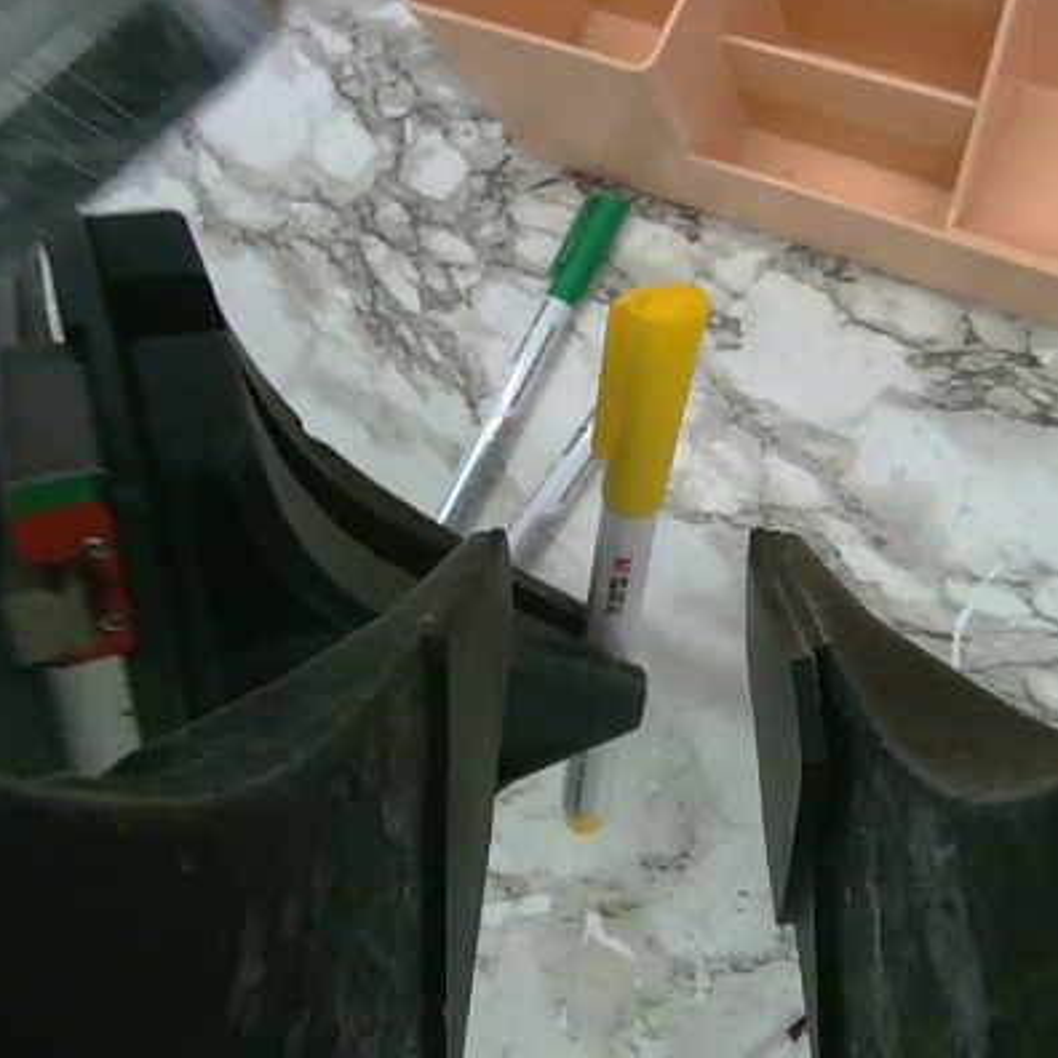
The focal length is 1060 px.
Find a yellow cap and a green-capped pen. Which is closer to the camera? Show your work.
Yellow cap: pixel (653, 343), depth ≈ 15.5 cm
Green-capped pen: pixel (594, 231), depth ≈ 35.5 cm
Compare the depths: 15.5 < 35.5
Closer: yellow cap
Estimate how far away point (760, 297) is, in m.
0.344
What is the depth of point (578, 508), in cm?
34.2
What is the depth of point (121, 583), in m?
0.100
